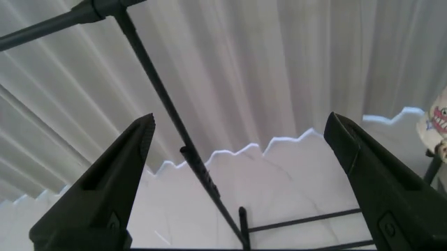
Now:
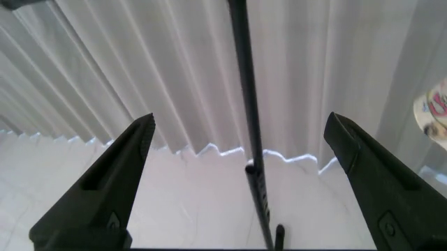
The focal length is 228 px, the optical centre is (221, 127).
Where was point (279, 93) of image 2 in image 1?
[210, 98]
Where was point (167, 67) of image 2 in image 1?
[107, 99]
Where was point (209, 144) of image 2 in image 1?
[165, 162]
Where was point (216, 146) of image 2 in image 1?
[172, 162]
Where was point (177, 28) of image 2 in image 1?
[107, 64]
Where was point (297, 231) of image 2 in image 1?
[257, 208]
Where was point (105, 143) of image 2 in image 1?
[58, 192]
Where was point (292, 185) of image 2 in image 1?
[244, 174]
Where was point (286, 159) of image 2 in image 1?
[235, 154]
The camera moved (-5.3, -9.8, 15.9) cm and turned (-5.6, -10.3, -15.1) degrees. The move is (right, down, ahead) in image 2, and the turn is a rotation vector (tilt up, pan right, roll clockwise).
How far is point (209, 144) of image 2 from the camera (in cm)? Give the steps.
Match in image 1: (165, 162)
Lens distortion: small
Without the rotation = (165, 162) rotated by (5.6, 10.3, 15.1) degrees = (203, 129)
Shift in y = 129 - 144 = -15 px
Pixels from centre = 129 - 127 = 2 px
Depth = (focal length × move down - pixels from centre × move ahead) / shift = (228 × (-9.8) - 2 × 15.9) / (-15) = (-2234.4 - 31.8) / (-15) = -2266.2 / (-15) = 151.1 cm
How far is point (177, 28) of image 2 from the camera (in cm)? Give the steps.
Match in image 1: (107, 64)
Lens distortion: small
Without the rotation = (107, 64) rotated by (5.6, 10.3, 15.1) degrees = (173, 22)
Shift in y = 22 - 28 = -6 px, too small to triangulate
Depth ≈ 95.9 cm
